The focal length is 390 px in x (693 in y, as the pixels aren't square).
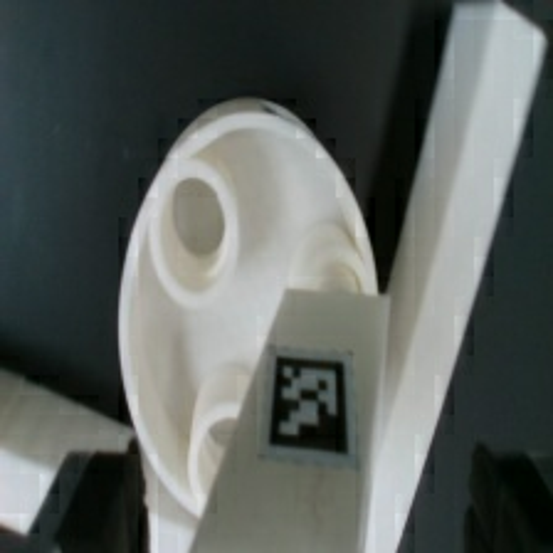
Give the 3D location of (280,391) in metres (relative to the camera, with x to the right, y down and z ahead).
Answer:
(0.000, 0.019, 0.109)

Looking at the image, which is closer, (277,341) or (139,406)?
(277,341)

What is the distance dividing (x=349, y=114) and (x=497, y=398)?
118 mm

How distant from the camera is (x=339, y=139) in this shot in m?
0.17

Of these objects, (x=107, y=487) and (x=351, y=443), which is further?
(x=351, y=443)

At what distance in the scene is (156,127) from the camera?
0.16 m

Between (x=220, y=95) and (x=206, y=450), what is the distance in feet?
0.29

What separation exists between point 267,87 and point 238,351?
0.07 m

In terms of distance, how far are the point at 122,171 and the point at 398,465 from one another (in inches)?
5.45

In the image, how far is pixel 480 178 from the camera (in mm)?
148

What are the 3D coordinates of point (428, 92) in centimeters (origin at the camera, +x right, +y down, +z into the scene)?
(6.5, -4.4, 17.2)

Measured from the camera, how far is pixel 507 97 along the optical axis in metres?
0.14

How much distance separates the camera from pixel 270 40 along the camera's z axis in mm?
162

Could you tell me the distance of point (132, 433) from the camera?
187 millimetres

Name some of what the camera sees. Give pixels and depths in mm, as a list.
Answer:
- rail [457,223]: 151 mm
- seat [211,248]: 167 mm

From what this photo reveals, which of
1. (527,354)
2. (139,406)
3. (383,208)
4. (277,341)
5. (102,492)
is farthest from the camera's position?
(527,354)

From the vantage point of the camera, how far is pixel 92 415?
0.18 m

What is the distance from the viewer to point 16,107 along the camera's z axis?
0.16 m
